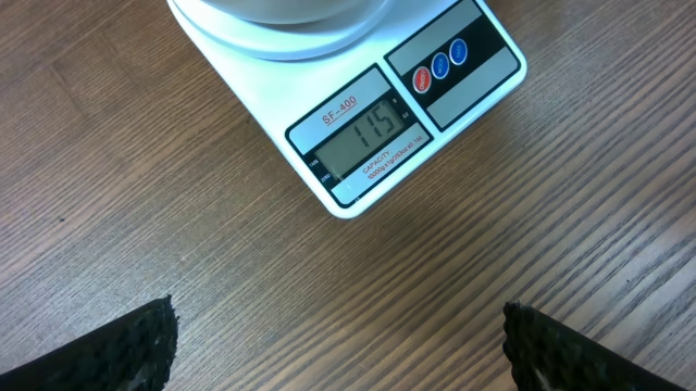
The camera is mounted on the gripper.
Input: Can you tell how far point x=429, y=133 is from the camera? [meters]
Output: around 0.204 meters
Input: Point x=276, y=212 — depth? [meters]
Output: around 0.212 meters
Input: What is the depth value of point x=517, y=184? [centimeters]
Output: around 22.1 centimeters
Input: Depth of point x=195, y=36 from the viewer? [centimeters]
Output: around 20.2 centimeters
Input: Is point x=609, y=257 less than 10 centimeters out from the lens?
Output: no
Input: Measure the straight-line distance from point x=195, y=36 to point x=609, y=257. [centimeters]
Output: around 28.4 centimeters
